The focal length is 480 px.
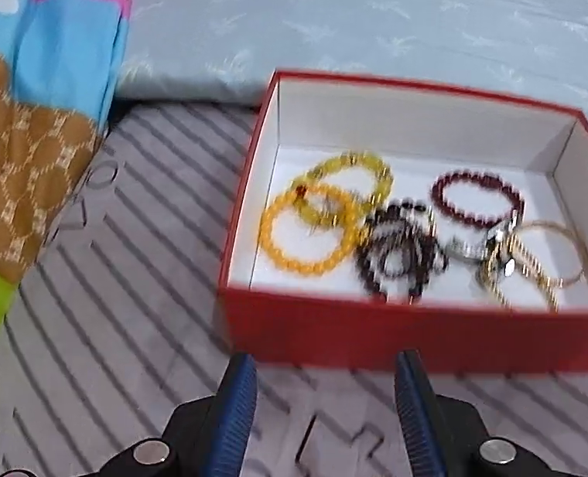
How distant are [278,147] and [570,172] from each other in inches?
8.80

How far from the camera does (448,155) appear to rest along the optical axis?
342 millimetres

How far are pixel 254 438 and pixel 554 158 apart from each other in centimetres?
29.9

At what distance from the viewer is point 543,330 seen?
7.49 inches

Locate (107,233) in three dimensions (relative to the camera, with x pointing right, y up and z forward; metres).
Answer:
(-0.120, 0.003, 0.289)

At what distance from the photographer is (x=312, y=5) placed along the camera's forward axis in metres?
0.452

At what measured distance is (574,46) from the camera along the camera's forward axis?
1.484ft

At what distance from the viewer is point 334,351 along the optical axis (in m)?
0.217

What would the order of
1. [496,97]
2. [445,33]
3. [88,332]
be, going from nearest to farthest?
[88,332]
[496,97]
[445,33]

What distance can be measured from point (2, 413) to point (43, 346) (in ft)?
0.148

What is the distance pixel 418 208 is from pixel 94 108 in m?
0.260

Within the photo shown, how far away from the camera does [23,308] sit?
0.248 m

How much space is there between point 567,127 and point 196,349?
0.987ft

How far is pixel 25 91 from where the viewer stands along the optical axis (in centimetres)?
33.6

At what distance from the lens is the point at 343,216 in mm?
294

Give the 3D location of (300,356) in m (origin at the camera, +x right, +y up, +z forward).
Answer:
(0.003, -0.057, 0.225)

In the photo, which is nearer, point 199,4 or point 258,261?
point 258,261

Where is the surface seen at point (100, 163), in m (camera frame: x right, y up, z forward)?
(-0.148, 0.057, 0.339)

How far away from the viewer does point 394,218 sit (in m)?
0.282

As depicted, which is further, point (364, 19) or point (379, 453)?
point (364, 19)

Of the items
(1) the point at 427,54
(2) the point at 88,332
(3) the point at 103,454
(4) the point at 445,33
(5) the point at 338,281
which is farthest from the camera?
(4) the point at 445,33

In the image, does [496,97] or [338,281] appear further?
[496,97]

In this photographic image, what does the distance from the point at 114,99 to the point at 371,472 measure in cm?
34.4
